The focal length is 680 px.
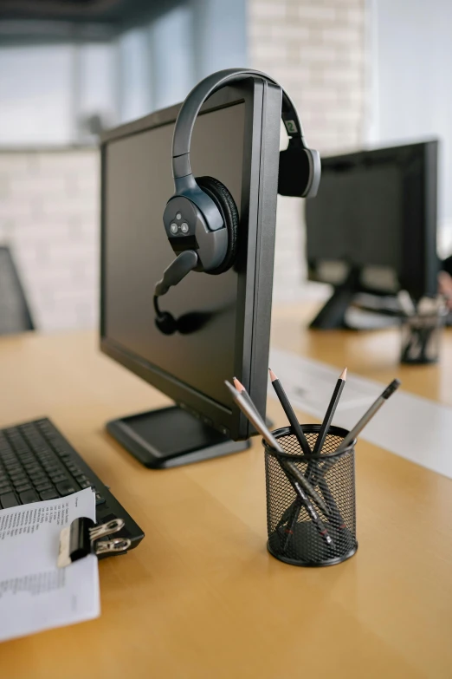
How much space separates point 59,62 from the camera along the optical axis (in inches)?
111

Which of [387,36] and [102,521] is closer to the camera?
[102,521]

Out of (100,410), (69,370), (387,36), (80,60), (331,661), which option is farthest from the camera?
(387,36)

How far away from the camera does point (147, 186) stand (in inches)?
39.5

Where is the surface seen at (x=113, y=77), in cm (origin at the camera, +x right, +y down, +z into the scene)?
(-49, -113, 293)

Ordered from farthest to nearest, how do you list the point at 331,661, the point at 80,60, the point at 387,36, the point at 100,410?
1. the point at 387,36
2. the point at 80,60
3. the point at 100,410
4. the point at 331,661

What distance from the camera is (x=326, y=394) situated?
121 cm

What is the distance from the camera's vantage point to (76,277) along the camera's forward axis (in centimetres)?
306

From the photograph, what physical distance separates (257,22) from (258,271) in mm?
2898

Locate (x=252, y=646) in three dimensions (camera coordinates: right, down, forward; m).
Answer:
(0.02, 0.24, 0.53)

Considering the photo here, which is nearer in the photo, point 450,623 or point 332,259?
point 450,623

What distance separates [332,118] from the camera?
353cm

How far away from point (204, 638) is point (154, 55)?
9.38 feet

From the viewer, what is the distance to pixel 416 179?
140cm

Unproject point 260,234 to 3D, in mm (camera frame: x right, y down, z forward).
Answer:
(37, -113, 727)

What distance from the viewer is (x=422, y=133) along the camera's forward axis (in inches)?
144

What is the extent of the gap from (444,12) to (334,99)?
2.38 ft

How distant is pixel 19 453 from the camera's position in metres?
0.91

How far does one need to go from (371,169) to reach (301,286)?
2.05 m

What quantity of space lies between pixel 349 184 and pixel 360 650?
129 centimetres

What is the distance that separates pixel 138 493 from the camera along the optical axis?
0.83 m

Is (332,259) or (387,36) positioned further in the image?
(387,36)

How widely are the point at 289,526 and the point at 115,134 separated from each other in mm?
748
